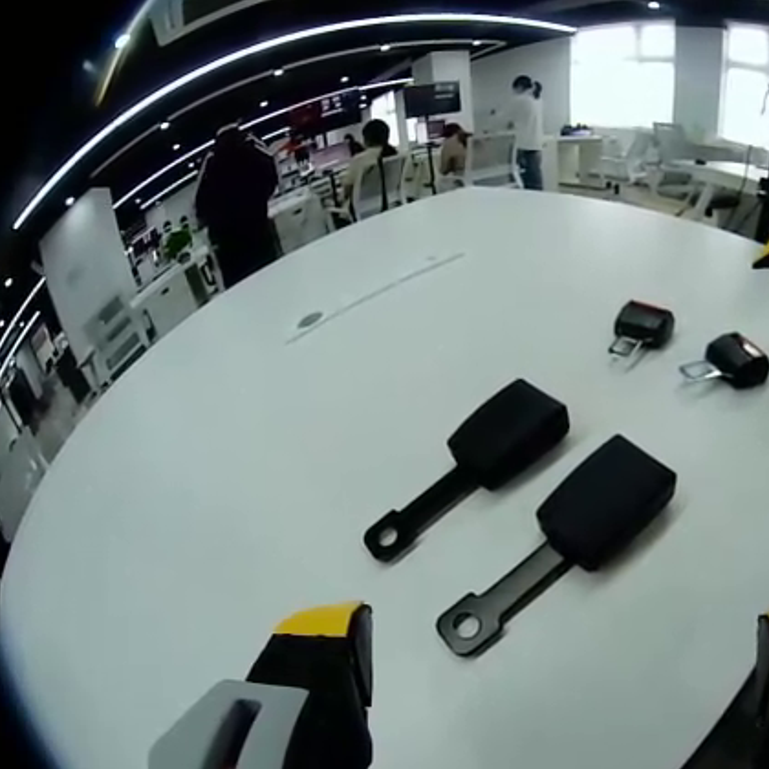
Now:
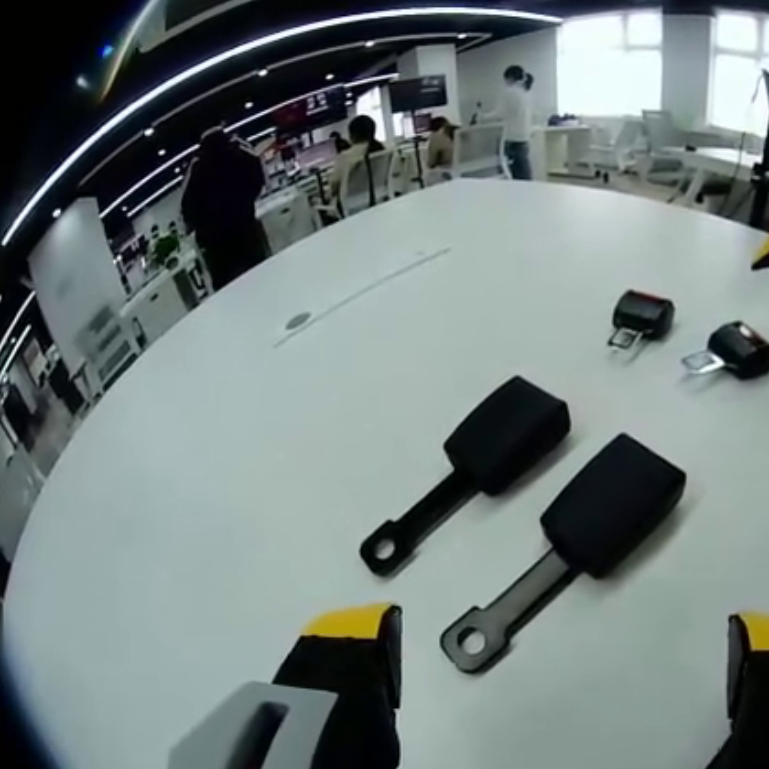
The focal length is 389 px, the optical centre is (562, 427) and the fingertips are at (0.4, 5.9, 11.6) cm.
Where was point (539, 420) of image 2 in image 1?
[539, 421]
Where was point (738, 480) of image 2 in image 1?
[729, 483]
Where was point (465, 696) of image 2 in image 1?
[459, 679]
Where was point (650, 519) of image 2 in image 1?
[642, 516]
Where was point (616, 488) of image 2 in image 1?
[610, 486]
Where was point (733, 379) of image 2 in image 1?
[729, 388]
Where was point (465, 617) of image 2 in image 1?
[461, 603]
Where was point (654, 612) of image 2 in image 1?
[644, 605]
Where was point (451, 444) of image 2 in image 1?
[454, 440]
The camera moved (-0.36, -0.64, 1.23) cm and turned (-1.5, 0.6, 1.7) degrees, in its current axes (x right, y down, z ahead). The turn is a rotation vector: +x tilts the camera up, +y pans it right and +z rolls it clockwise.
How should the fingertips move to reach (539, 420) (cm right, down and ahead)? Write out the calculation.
Match in image 1: (539, 421)
Lens distortion: small
Corrected for the turn = (539, 421) rotated by (1.5, -0.6, -1.7) degrees = (535, 412)
Disparity in y = 412 − 420 = -8 px, too small to triangulate
Estimated depth ≈ 24.0 cm
Right of the camera = (x − centre x) × depth / focal length = (539 − 562) × 24.0 / 389 = -1.4 cm
Down from the camera = (y − centre y) × depth / focal length = (420 − 427) × 24.0 / 389 = -0.4 cm
From the fingertips = (right, down, depth) − fingertips = (-1.4, -0.4, 24.0) − (0.4, 5.9, 11.6) = (-1.8, -6.3, 12.4) cm
Between the fingers? no
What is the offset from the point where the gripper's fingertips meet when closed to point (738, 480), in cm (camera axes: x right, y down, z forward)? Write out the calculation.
Match in image 1: (729, 483)
Lens distortion: too large to triangulate
Estimated depth ≈ 23.9 cm
Right of the camera ≈ 11.7 cm
Down from the camera ≈ 3.5 cm
From the fingertips = (right, down, depth) − fingertips = (11.7, 3.5, 23.9) − (0.4, 5.9, 11.6) = (11.3, -2.4, 12.3) cm
Between the fingers? no
